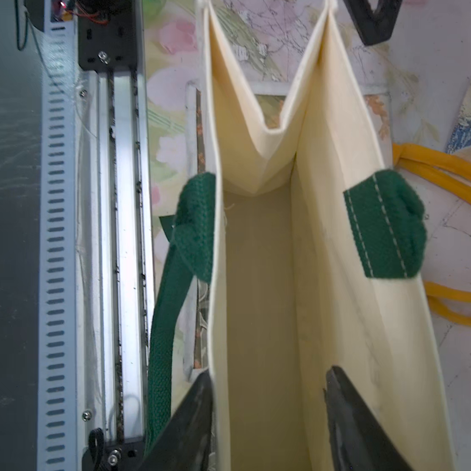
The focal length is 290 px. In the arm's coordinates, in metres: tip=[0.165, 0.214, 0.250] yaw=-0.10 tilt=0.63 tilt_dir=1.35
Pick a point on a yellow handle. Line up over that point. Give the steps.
Yellow handle: pixel (422, 160)
Where the gripper would land: (250, 305)
Gap right in the image ≈ 0.204 m
Gap up in the image ≈ 0.161 m
Image right, in the arm's axes = (cos(yaw), sin(yaw)) = (cos(-0.10), sin(-0.10)) = (0.995, -0.100)
Image up, in the arm's axes = (-sin(yaw), cos(yaw)) = (0.100, 0.995)
Move = gap right · image right + gap up · image up = 0.204 · (0.995, -0.100) + 0.161 · (0.100, 0.995) = (0.219, 0.140) m
Target = tip + move = (0.165, 0.214) + (0.219, 0.140) = (0.384, 0.354) m
Length of the move = √(0.219² + 0.140²) = 0.260 m
Lined up to begin with (within 0.02 m)? 0.260 ≥ 0.02, so no
